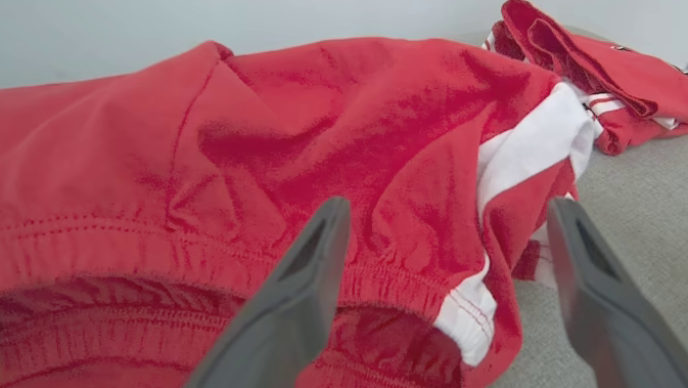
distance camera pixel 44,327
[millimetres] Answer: 157
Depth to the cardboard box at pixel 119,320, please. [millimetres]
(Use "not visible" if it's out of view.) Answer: not visible
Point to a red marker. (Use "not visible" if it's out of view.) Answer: not visible
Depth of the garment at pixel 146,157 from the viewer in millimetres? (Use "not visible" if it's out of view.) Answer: 150
